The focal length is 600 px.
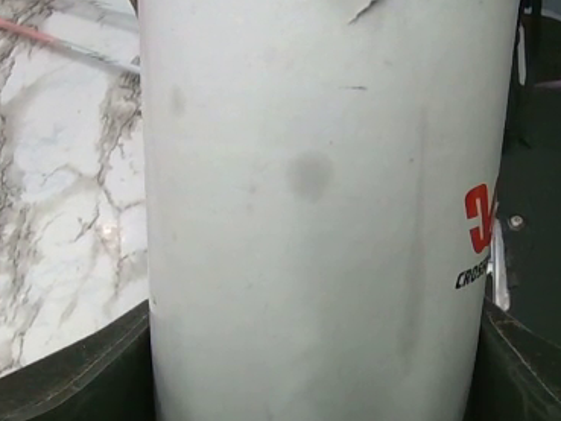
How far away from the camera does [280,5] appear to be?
0.244ft

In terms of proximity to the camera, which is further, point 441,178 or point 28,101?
point 28,101

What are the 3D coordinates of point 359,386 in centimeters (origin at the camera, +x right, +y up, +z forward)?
(1.2, -2.6, 8.5)

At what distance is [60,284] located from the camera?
1.366 ft

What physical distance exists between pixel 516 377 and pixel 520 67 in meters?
0.457

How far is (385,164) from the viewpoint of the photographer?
0.078m

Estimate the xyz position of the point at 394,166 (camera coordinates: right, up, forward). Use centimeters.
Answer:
(1.5, 0.6, 7.9)

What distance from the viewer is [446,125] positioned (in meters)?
0.080

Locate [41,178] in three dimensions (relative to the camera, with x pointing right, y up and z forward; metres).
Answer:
(-0.177, 0.024, 0.467)

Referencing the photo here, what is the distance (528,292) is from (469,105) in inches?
13.36

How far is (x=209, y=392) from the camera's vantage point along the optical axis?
92mm

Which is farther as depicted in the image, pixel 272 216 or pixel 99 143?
pixel 99 143

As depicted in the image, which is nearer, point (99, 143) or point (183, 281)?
point (183, 281)

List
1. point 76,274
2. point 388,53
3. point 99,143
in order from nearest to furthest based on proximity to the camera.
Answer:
1. point 388,53
2. point 76,274
3. point 99,143

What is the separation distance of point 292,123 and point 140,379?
6.0 cm

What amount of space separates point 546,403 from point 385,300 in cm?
2.5

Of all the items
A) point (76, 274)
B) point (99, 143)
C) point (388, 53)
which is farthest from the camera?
point (99, 143)

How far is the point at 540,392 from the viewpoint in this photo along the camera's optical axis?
0.258 ft

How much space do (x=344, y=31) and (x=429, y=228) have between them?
0.097ft

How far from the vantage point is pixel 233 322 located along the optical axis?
0.086m

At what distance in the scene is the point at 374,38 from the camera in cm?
7.4

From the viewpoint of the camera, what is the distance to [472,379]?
0.117m

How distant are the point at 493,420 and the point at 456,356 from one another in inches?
0.62
